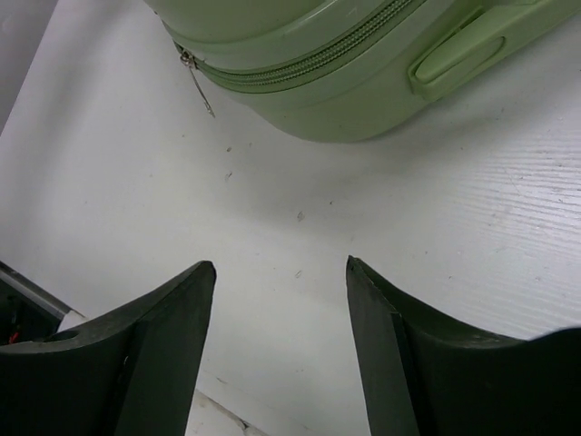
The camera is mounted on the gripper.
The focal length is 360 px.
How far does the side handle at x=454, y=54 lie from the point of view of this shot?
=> 162 mm.
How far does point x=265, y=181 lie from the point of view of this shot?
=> 308 mm.
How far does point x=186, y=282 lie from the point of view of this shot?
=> 115 mm.
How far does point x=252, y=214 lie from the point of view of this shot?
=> 306 mm.
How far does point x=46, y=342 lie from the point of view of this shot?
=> 69 mm.
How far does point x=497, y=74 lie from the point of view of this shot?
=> 237 mm.
